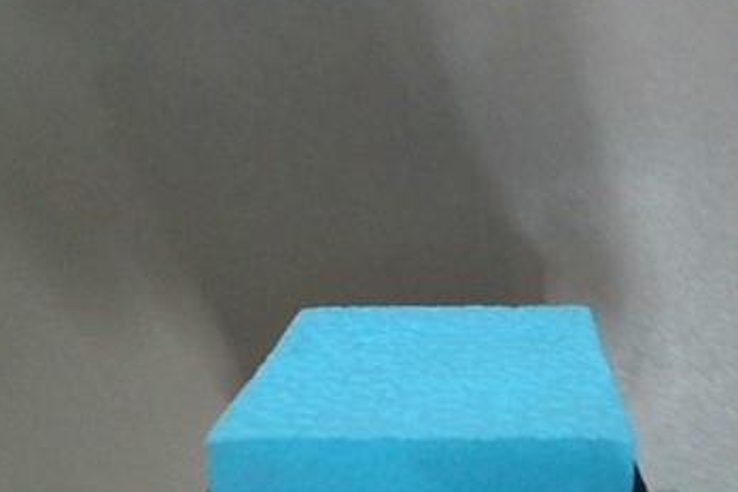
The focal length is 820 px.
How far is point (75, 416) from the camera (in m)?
0.188
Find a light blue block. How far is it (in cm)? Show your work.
Position in the image: (418, 469)
Opposite edges: (208, 479), (630, 479)
Span in pixels = 630 − 208 = 422 px
True span ≈ 5.6 cm
Depth = focal length × true span / span in pixels = 820 × 5.6 / 422 = 10.9 cm
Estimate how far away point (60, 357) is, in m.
0.187
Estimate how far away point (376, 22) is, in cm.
18.2
